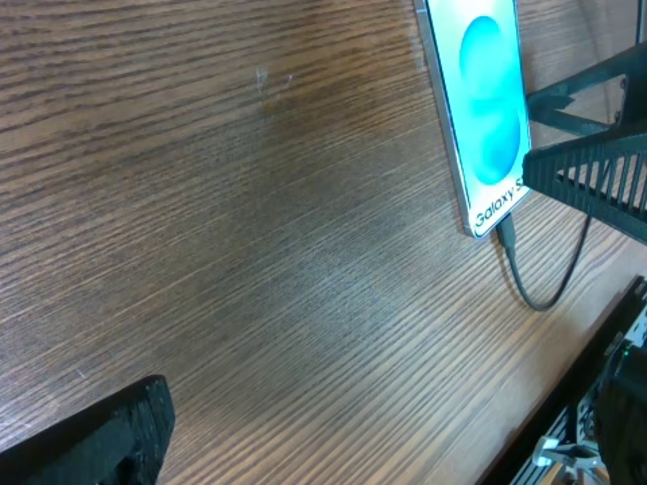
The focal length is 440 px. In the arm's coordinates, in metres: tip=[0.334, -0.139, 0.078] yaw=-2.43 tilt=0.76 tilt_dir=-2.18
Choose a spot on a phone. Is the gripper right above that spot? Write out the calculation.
Phone: pixel (471, 33)
Going straight down, the gripper lands at: (214, 278)
Offset right in the picture ~ 0.139 m
Offset up in the picture ~ 0.100 m
Picture right, in the arm's axes = (cos(yaw), sin(yaw)) = (cos(-2.43), sin(-2.43)) = (-0.757, -0.653)
Picture up, in the arm's axes = (-sin(yaw), cos(yaw)) = (0.653, -0.757)
Move = offset right * picture right + offset up * picture up = 0.139 * (-0.757, -0.653) + 0.100 * (0.653, -0.757) = (-0.040, -0.166) m
Goal = tip + move = (0.334, -0.139) + (-0.040, -0.166) = (0.294, -0.305) m
Length of the move = sqrt((-0.040)**2 + (-0.166)**2) = 0.171 m
Lined up (within 0.02 m)? 0.171 >= 0.02, so no
